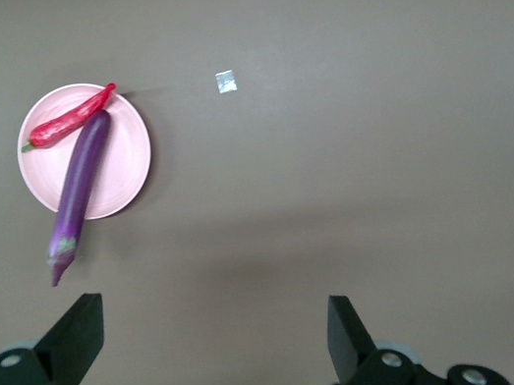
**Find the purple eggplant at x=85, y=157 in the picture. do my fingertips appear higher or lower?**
lower

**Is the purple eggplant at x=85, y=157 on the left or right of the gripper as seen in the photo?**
left

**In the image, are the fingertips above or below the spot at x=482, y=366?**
above

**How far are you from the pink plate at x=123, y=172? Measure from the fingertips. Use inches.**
17.2 in

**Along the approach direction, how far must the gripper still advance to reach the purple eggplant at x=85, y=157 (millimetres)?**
369 mm

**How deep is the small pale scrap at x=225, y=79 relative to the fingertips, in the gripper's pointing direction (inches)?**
16.0 in

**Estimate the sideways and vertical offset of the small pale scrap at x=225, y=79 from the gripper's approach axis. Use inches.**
0.5 in left, then 5.7 in up

